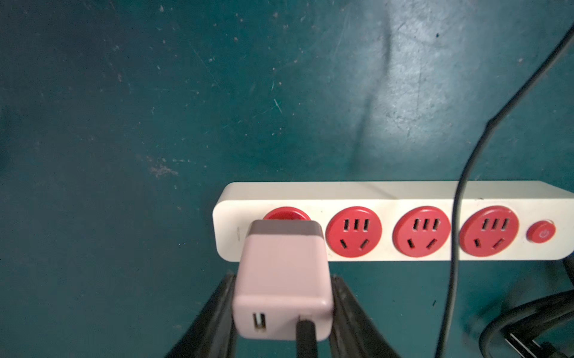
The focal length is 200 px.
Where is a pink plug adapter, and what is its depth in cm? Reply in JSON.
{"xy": [284, 292], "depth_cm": 7.7}
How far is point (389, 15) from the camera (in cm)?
11.9
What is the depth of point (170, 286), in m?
0.182
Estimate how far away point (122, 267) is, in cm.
17.4
